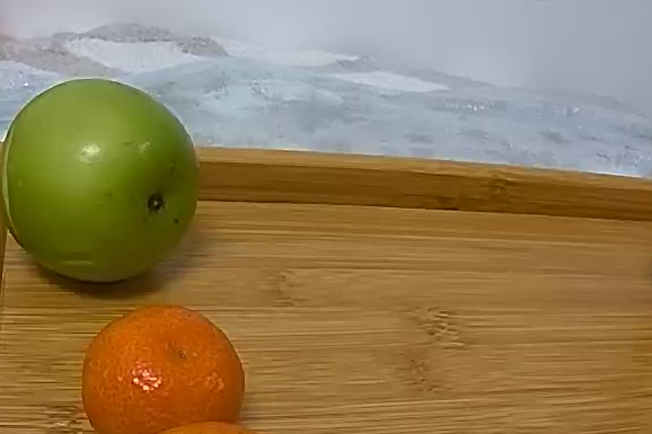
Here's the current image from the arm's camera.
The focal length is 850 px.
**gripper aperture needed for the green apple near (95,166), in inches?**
approximately 2.2 inches

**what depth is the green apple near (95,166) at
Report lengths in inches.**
approximately 8.7 inches

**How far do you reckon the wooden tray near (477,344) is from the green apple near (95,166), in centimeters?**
approximately 12.5 centimeters

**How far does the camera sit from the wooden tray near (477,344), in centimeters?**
approximately 24.7 centimeters

